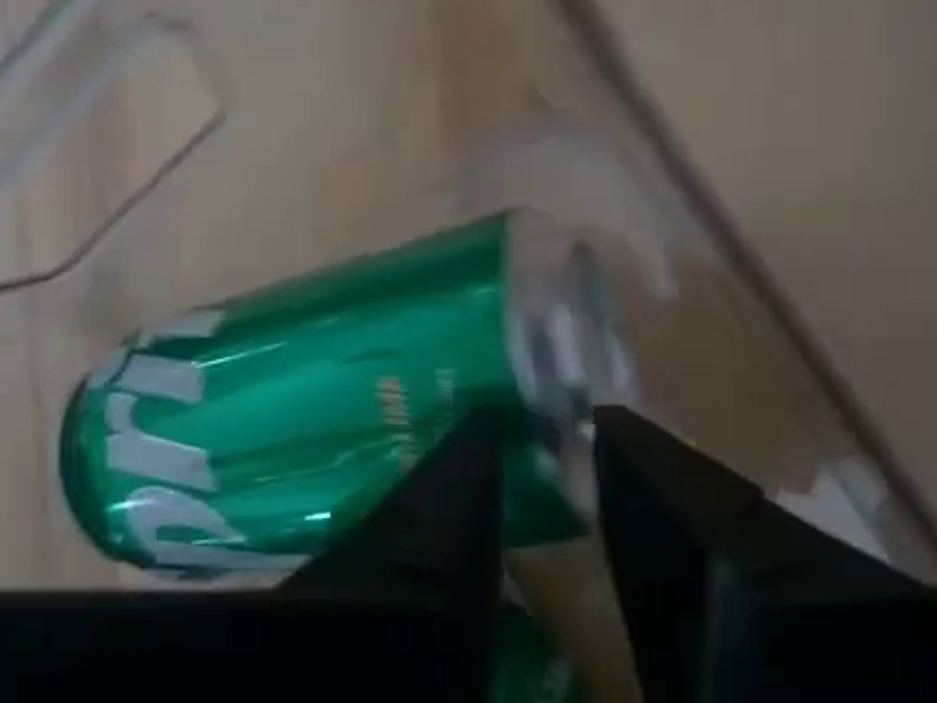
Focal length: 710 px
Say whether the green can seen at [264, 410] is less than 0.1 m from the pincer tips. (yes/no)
yes
